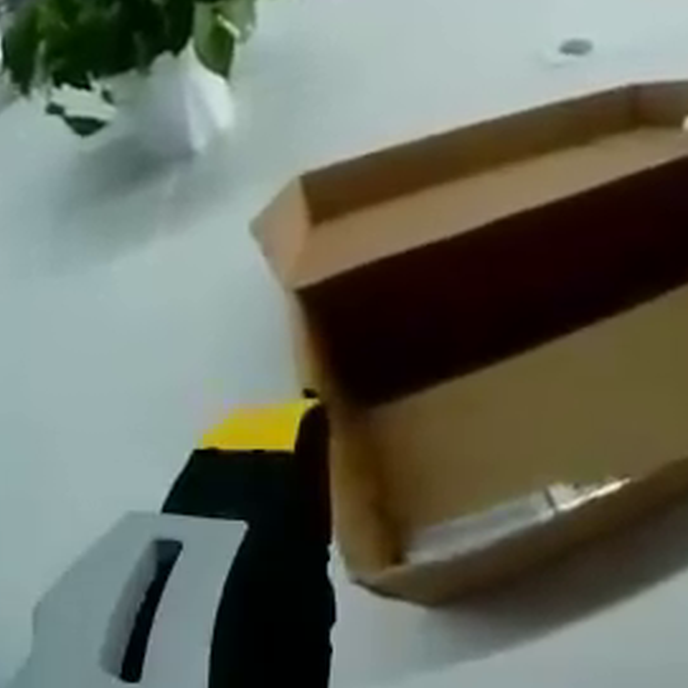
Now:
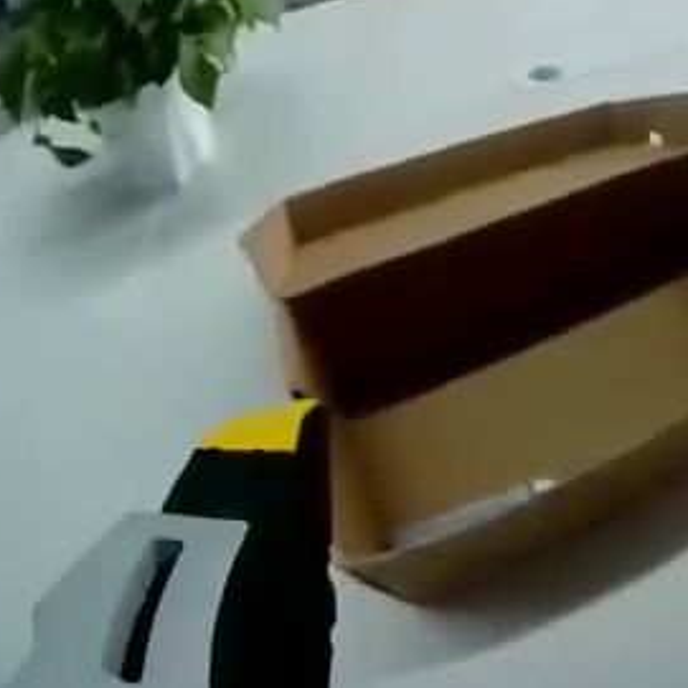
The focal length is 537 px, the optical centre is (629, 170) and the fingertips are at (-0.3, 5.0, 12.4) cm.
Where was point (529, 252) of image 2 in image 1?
[556, 245]
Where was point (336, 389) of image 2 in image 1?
[347, 383]
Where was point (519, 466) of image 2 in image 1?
[538, 469]
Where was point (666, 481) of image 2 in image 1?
out of view
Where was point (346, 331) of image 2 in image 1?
[361, 321]
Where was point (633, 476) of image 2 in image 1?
[658, 492]
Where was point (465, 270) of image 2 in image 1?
[489, 262]
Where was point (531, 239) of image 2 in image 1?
[559, 230]
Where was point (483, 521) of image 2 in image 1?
[501, 542]
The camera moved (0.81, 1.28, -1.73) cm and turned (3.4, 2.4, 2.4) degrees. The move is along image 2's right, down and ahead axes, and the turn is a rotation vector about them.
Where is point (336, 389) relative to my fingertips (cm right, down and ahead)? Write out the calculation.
Match in image 1: (347, 383)
Lens distortion: too large to triangulate
Estimated depth ≈ 27.3 cm
Right of the camera ≈ -17.9 cm
Down from the camera ≈ 13.4 cm
Offset = (right, down, depth) − fingertips = (-17.9, 13.4, 27.3) − (-0.3, 5.0, 12.4) = (-17.6, 8.4, 14.9) cm
Between the fingers? no
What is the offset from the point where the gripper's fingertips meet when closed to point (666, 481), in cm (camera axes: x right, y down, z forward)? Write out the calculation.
Match in image 1: out of view, so can't triangulate
Estimated depth ≈ 24.5 cm
Right of the camera ≈ 1.9 cm
Down from the camera ≈ 16.1 cm
Offset = (right, down, depth) − fingertips = (1.9, 16.1, 24.5) − (-0.3, 5.0, 12.4) = (2.2, 11.1, 12.1) cm
Between the fingers? no
